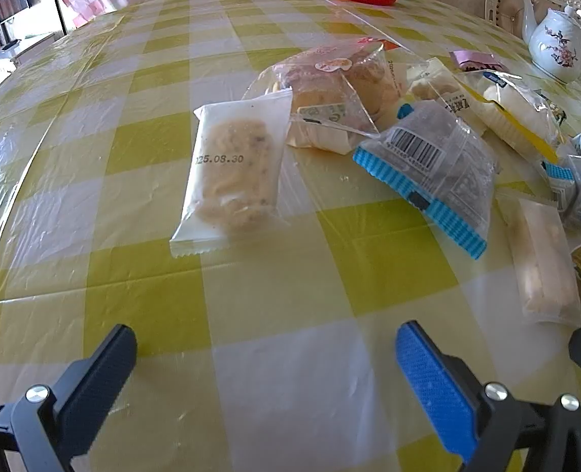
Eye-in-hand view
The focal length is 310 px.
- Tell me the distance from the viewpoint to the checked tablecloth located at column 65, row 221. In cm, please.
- It's 14.3 cm away.
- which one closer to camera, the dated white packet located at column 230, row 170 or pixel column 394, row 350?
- Closer: pixel column 394, row 350
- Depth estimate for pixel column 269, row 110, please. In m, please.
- Its depth is about 0.154 m.
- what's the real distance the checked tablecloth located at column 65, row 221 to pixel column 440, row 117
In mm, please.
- 218 mm or so.
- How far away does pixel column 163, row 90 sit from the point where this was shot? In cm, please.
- Approximately 22.8 cm.
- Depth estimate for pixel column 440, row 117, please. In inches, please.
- Depth: 6.0 in.
